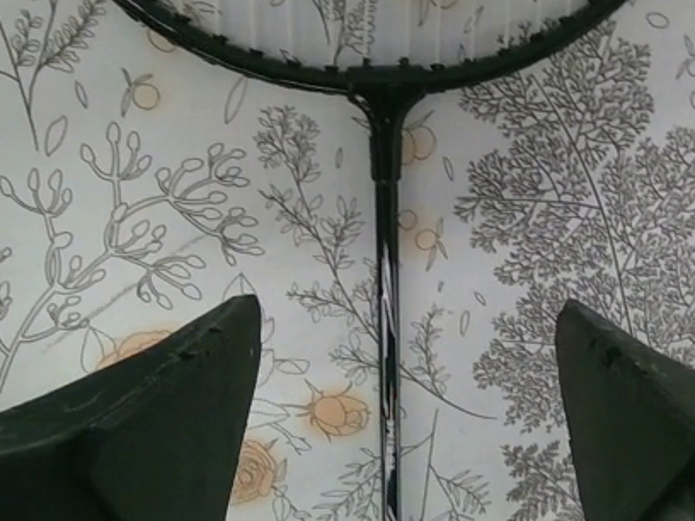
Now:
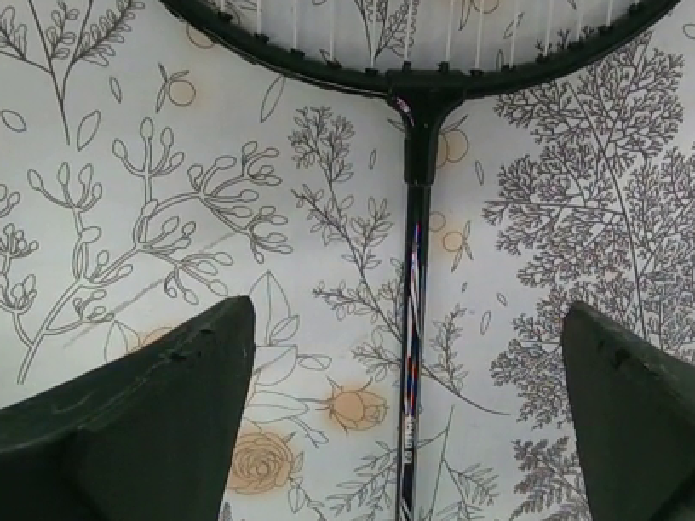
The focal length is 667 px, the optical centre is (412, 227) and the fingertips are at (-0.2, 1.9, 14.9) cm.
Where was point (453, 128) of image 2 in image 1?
[419, 124]
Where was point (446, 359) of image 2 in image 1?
[427, 361]
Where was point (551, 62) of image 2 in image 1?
[512, 54]
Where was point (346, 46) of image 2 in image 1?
[306, 45]
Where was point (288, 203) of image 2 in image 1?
[257, 204]
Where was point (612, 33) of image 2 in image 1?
[573, 23]
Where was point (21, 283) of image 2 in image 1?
out of view
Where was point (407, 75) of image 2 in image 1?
[367, 71]
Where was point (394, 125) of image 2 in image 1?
[358, 122]
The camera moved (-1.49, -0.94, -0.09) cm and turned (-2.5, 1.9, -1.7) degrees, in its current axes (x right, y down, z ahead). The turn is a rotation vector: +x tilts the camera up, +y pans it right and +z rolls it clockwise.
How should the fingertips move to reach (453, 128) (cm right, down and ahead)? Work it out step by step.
Match in image 1: (419, 124)
Lens distortion: small
Corrected for the turn = (419, 124) rotated by (2.5, -1.9, 1.7) degrees = (400, 94)
Shift in x = 400 - 453 = -53 px
Pixels from centre = 400 - 412 = -12 px
Depth = (focal length × move right - pixels from centre × move ahead) / shift = (667 × (-1.49) - (-12) × (-0.09)) / (-53) = (-993.83 - 1.08) / (-53) = -994.91 / (-53) = 18.8 cm
Right of the camera = (x - centre x) × depth / focal length = (453 - 412) × 18.8 / 667 = 1.2 cm
Down from the camera = (y - centre y) × depth / focal length = (128 - 227) × 18.8 / 667 = -2.8 cm
Offset = (right, down, depth) - fingertips = (1.2, -2.8, 18.8) - (-0.2, 1.9, 14.9) = (1.4, -4.7, 3.9) cm
If I closed now, would that point be between the fingertips? no
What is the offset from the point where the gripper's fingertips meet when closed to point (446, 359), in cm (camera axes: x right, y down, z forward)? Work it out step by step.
Match in image 1: (427, 361)
Lens distortion: small
Corrected for the turn = (427, 361) rotated by (2.5, -1.9, 1.7) degrees = (401, 331)
Shift in x = 401 - 446 = -45 px
Pixels from centre = 401 - 412 = -11 px
Depth = (focal length × move right - pixels from centre × move ahead) / shift = (667 × (-1.49) - (-11) × (-0.09)) / (-45) = (-993.83 - 0.99) / (-45) = -994.82 / (-45) = 22.1 cm
Right of the camera = (x - centre x) × depth / focal length = (446 - 412) × 22.1 / 667 = 1.1 cm
Down from the camera = (y - centre y) × depth / focal length = (359 - 227) × 22.1 / 667 = 4.4 cm
Offset = (right, down, depth) - fingertips = (1.1, 4.4, 22.1) - (-0.2, 1.9, 14.9) = (1.3, 2.5, 7.2) cm
If I closed now, would that point be between the fingertips? no
